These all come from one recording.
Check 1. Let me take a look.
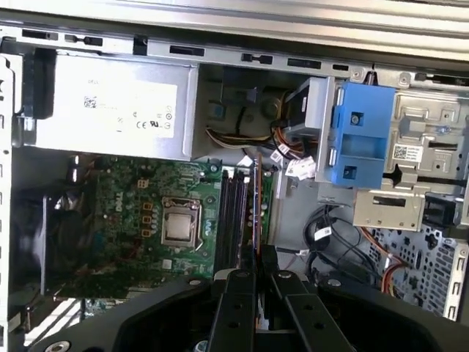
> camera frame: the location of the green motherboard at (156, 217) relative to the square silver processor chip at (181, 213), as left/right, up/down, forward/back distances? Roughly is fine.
3 centimetres left, then 0 centimetres down, then 0 centimetres back
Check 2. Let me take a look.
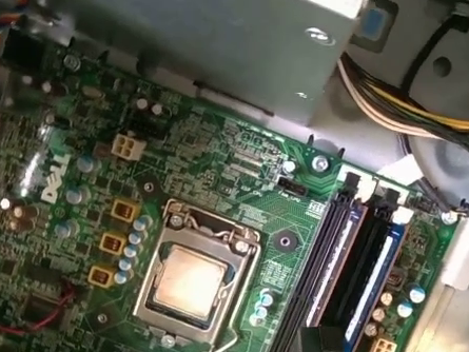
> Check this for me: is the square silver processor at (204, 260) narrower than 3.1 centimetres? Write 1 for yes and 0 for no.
0
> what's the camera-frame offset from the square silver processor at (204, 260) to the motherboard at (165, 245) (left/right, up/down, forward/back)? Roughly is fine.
2 centimetres left, then 1 centimetre up, then 0 centimetres back
